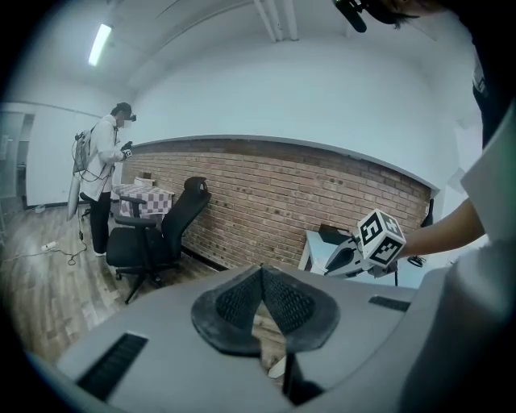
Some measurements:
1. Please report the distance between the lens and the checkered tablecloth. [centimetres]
about 119.3 centimeters
